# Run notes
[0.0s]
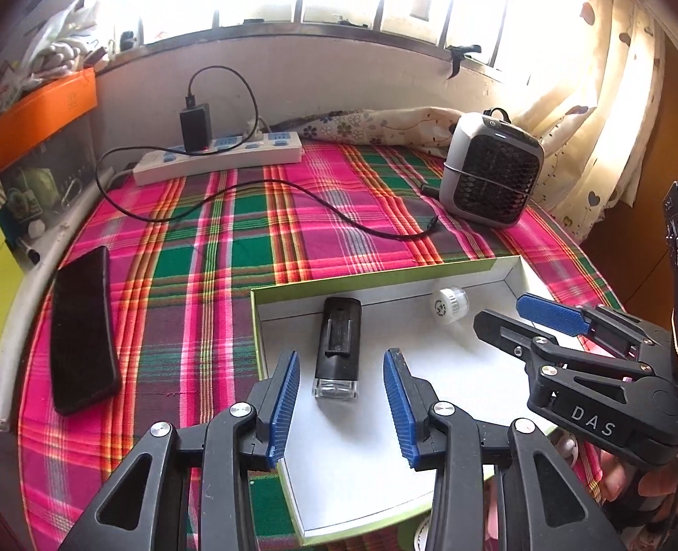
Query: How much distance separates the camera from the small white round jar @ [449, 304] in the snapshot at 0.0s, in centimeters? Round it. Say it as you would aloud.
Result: Nineteen centimetres
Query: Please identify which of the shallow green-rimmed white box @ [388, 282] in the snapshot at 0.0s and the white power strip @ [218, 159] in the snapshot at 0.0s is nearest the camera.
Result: The shallow green-rimmed white box
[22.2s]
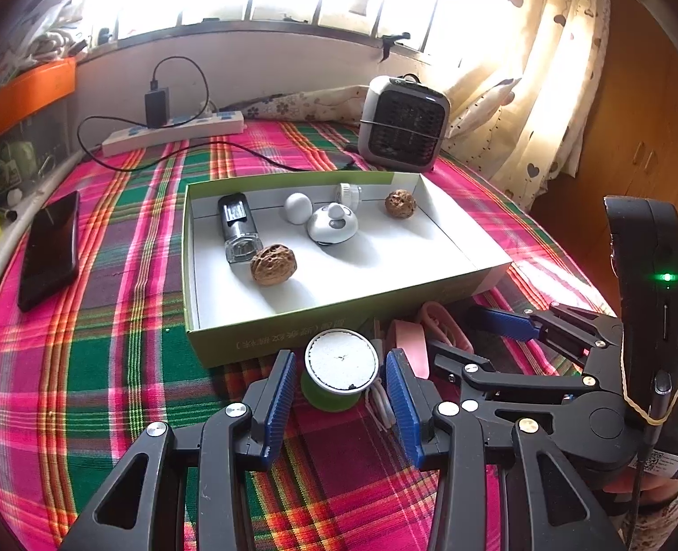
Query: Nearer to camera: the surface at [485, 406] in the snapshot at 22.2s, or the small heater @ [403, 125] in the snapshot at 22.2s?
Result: The surface at [485, 406] in the snapshot at 22.2s
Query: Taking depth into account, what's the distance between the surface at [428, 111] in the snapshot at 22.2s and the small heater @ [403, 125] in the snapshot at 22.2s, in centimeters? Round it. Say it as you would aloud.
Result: Four centimetres
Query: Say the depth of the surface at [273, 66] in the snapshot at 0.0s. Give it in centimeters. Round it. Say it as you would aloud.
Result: Thirty-five centimetres
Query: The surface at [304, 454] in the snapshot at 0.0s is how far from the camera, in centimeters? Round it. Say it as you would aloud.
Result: Thirteen centimetres
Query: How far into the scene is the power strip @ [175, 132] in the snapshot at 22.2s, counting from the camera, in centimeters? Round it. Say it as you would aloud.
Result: Thirty-four centimetres
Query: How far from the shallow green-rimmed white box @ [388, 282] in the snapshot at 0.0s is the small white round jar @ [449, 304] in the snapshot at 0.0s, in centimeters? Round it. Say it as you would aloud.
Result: Five centimetres
